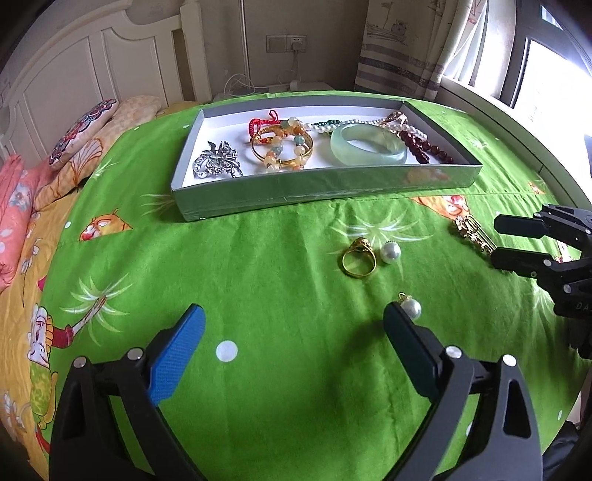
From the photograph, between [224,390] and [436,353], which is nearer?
[436,353]

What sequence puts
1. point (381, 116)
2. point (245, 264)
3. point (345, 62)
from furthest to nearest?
1. point (345, 62)
2. point (381, 116)
3. point (245, 264)

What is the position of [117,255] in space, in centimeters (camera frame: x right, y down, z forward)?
(-14.0, 0.9, 14.1)

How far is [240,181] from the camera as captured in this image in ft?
0.462

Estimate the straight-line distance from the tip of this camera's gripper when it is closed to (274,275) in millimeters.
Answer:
21

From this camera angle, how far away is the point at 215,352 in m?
0.108

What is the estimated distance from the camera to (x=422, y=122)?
244 mm

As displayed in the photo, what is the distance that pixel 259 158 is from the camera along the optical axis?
193mm

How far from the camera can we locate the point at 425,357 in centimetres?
6.5

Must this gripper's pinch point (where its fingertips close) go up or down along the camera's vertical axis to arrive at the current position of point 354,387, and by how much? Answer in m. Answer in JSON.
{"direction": "down", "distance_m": 0.039}

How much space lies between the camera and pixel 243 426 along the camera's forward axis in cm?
8.5

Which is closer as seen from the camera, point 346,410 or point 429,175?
point 346,410

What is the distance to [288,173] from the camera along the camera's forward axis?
0.144 metres

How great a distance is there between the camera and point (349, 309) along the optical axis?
0.123 metres

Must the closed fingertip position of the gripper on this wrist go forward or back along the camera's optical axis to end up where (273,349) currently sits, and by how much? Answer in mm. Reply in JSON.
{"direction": "back", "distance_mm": 20}

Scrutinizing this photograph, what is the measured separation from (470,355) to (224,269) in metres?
0.169

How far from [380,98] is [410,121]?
5.4 cm

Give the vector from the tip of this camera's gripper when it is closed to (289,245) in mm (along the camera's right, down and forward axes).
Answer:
(-3, -33, 17)

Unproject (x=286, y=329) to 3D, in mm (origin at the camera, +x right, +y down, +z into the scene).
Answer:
(-5, 46, 117)

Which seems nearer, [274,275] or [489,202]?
[274,275]

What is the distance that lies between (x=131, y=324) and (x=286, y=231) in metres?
0.123

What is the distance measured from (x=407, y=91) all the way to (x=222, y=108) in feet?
2.394

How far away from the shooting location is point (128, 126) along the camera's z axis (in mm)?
547

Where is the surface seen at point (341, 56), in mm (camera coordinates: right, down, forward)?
(216, -872, 784)

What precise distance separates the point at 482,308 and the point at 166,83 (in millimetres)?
1157

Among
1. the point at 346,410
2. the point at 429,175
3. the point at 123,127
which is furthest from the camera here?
the point at 123,127

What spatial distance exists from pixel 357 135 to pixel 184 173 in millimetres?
180
